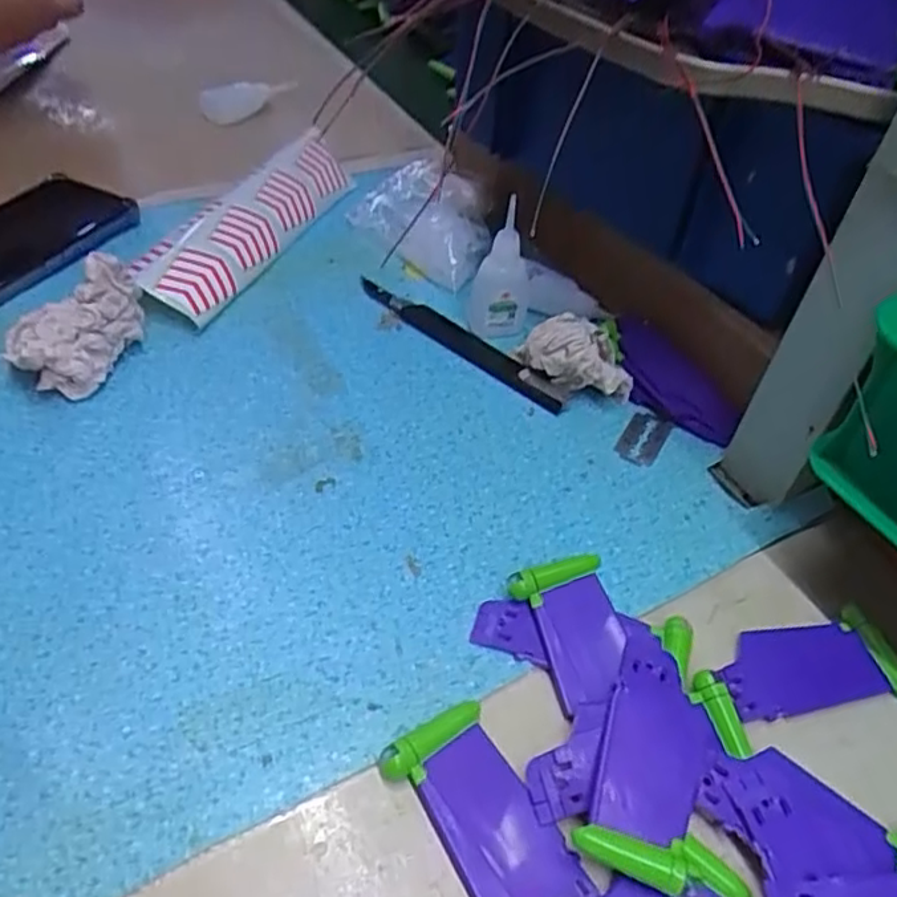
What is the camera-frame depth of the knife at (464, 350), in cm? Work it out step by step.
Opposite edges: (360, 279), (563, 405)
Actual span across the view ≈ 14.7 cm
Span in the image = √((563 - 360)² + (405 - 279)²) = 239 px
Focal length ≈ 770 px
Depth = focal length × actual span / span in the image = 770 × 14.7 / 239 = 47.4 cm
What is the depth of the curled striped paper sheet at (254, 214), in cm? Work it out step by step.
Opposite edges: (158, 301), (332, 155)
Actual span across the view ≈ 15.4 cm
Span in the image = √((332 - 158)² + (301 - 155)²) = 227 px
Depth = focal length × actual span / span in the image = 770 × 15.4 / 227 = 52.2 cm
